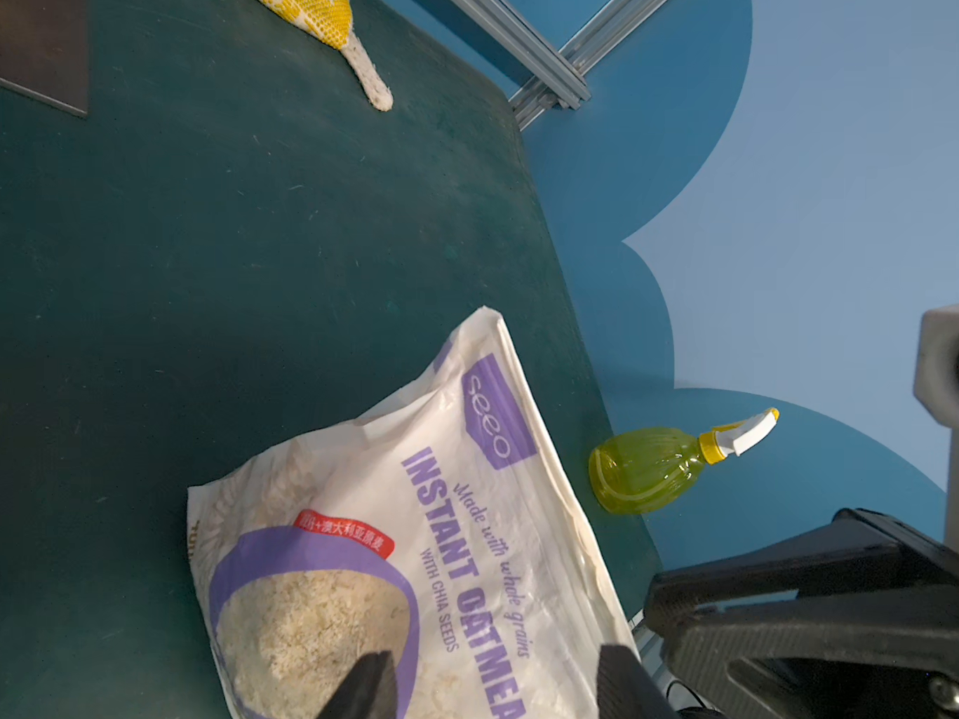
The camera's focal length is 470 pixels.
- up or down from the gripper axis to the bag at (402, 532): Down.
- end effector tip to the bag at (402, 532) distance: 78 mm.
